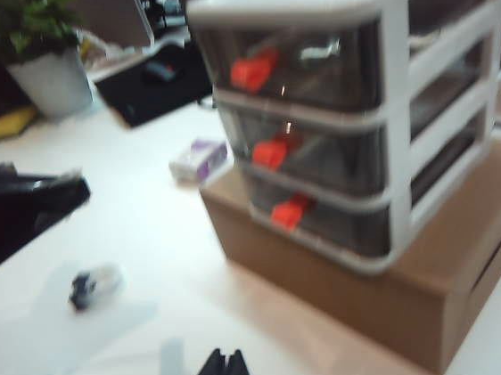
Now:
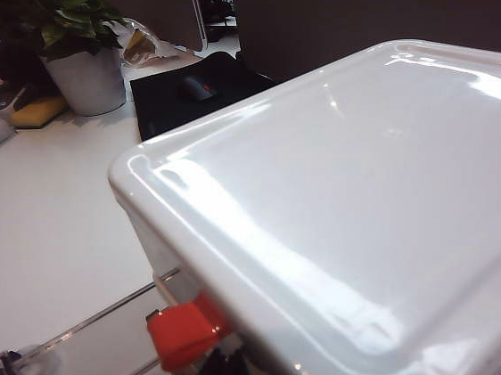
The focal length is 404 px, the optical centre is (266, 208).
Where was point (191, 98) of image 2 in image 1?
[157, 80]
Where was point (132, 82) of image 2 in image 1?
[94, 81]
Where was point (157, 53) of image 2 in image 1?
[108, 57]
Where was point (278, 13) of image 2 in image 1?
out of view
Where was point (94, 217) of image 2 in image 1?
[104, 182]
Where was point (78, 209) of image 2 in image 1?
[87, 180]
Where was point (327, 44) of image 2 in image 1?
hidden
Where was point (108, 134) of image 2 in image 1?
[88, 125]
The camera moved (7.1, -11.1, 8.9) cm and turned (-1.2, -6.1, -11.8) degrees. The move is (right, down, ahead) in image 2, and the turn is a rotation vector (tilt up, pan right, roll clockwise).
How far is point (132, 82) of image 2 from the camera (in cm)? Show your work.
In image 1: (94, 81)
Lens distortion: small
Without the rotation = (94, 81) rotated by (1.2, 6.1, 11.8) degrees = (171, 49)
Disparity in x = 171 - 132 = 39 px
Pixels from centre = 171 - 266 = -95 px
Depth = (focal length * move right - pixels from centre * move ahead) / disparity = (404 * 7.1 - (-95) * 8.9) / 39 = (2868.4 - (-845.5)) / 39 = 3713.9 / 39 = 95.2 cm
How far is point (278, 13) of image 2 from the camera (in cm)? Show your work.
In image 1: out of view, so can't triangulate
Estimated depth ~ 72.3 cm
